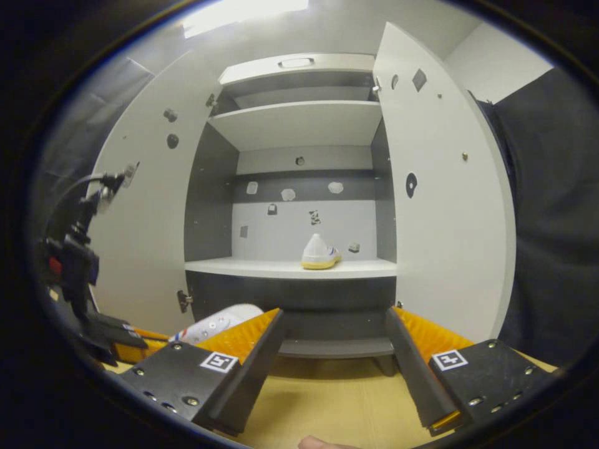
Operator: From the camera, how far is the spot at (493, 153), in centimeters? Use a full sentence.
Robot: Seen from the camera, the spot at (493, 153) lies at a depth of 9.1 centimeters.
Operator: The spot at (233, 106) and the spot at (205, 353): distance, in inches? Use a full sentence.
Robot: distance from the spot at (233, 106) to the spot at (205, 353) is roughly 30.9 inches
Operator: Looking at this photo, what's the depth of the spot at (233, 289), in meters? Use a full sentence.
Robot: The z-distance from the camera to the spot at (233, 289) is 0.639 meters.
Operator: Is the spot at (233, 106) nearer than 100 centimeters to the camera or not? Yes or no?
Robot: yes
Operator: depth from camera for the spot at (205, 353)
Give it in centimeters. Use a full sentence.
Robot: Relative to the camera, the spot at (205, 353) sits at a depth of 6.9 centimeters.
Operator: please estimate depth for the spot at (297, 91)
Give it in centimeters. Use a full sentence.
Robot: The range from the camera to the spot at (297, 91) is 54.3 centimeters.
